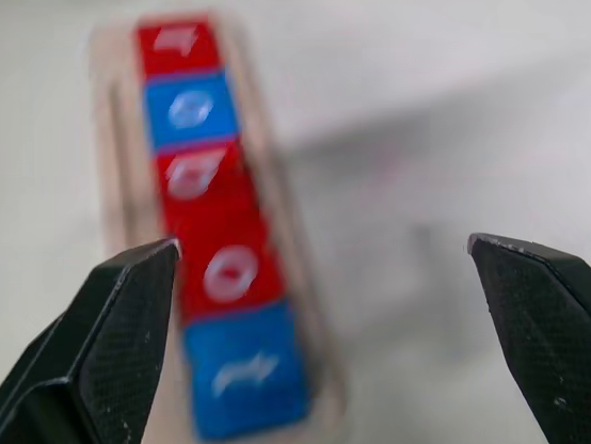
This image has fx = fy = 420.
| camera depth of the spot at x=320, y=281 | 0.138 m |
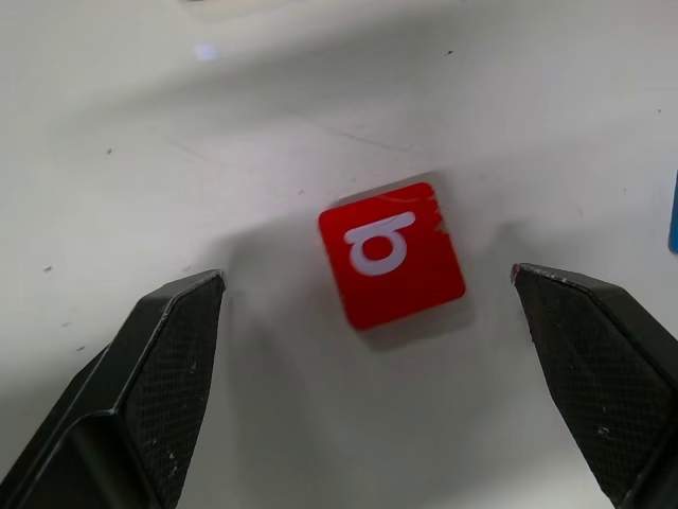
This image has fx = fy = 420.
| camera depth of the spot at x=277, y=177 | 0.112 m |
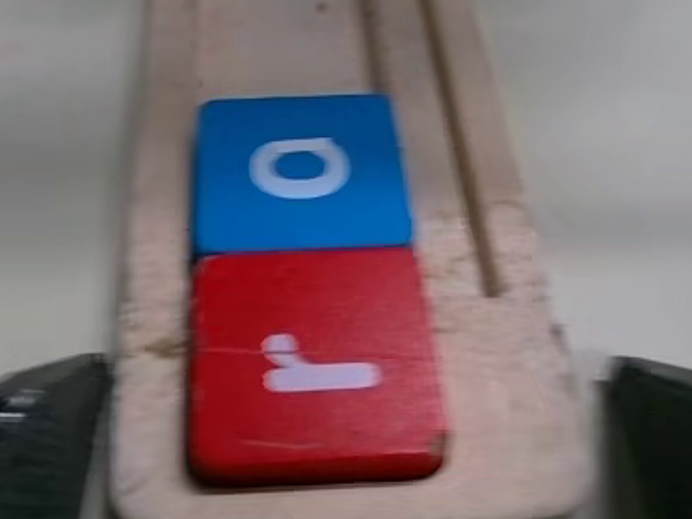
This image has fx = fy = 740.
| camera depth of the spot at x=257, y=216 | 0.099 m |
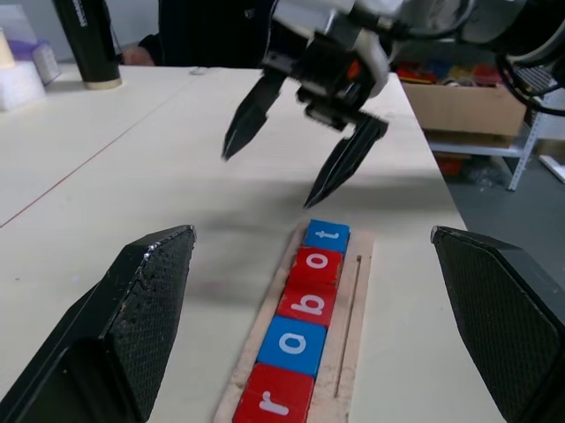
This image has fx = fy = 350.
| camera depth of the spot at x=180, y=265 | 0.091 m |
